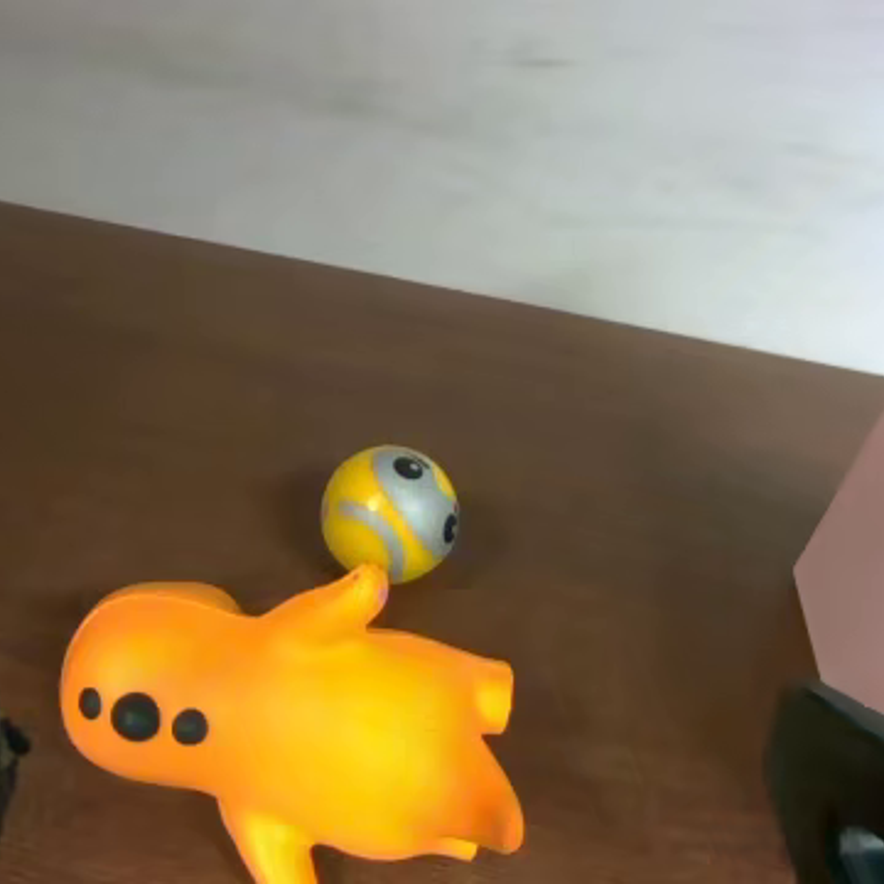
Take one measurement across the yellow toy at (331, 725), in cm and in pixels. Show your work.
Actual size ≈ 12.6 cm
Opposite edges: (74, 744), (510, 712)
Size in the image = √((510 - 74)² + (744 - 712)²) = 437 px
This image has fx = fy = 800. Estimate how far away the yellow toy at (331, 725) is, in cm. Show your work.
Distance from the camera = focal length · actual size / size in the image = 800 · 12.6 / 437 = 23.1 cm
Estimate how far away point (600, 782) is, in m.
0.281
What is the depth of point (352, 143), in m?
0.577
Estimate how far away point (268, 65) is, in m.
0.560
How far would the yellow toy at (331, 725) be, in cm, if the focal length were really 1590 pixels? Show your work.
Distance from the camera = focal length · actual size / size in the image = 1590 · 12.6 / 437 = 45.8 cm
